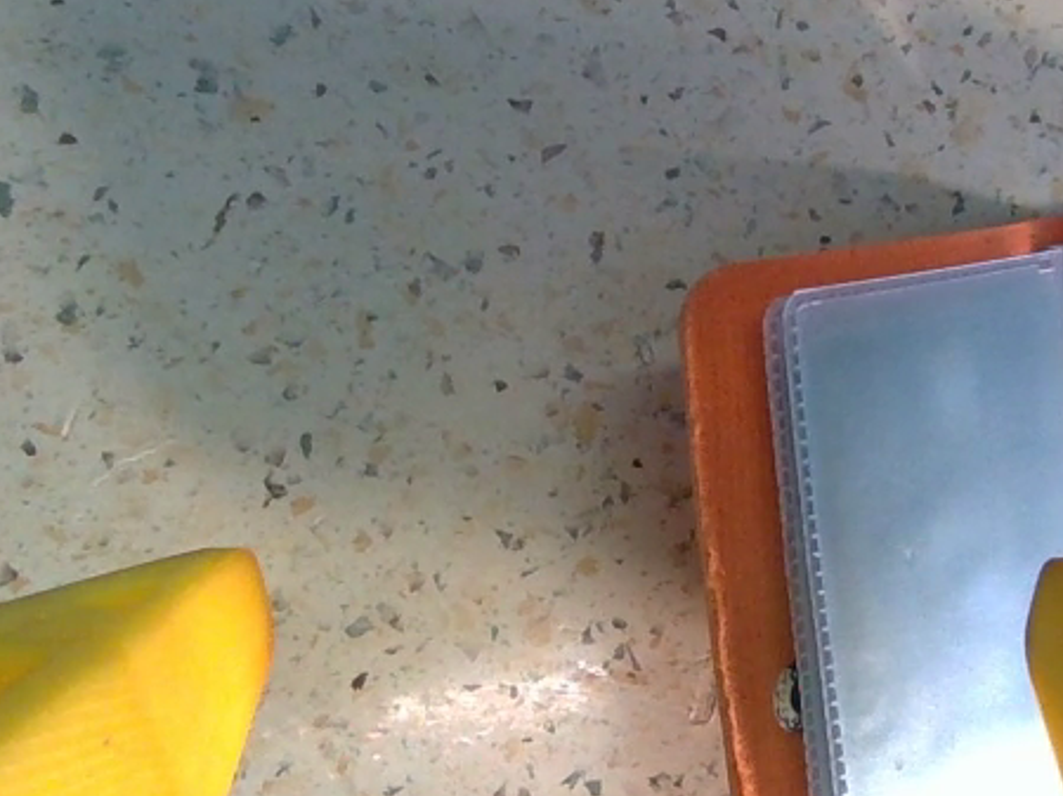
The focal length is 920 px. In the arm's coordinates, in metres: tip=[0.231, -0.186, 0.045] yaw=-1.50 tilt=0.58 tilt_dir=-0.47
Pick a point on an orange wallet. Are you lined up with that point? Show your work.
Orange wallet: pixel (724, 386)
Going straight down, the gripper lands at: (563, 521)
Gap right in the image ≈ 0.015 m
Gap up in the image ≈ 0.020 m
Image right, in the arm's axes = (cos(yaw), sin(yaw)) = (cos(-1.50), sin(-1.50)) = (0.071, -0.997)
Image up, in the arm's axes = (-sin(yaw), cos(yaw)) = (0.997, 0.071)
Move = gap right · image right + gap up · image up = 0.015 · (0.071, -0.997) + 0.020 · (0.997, 0.071) = (0.021, -0.014) m
New position = tip + move = (0.231, -0.186) + (0.021, -0.014) = (0.252, -0.200) m
Length of the move = √(0.021² + (-0.014)²) = 0.025 m
Lined up (within 0.02 m)? 0.025 ≥ 0.02, so no
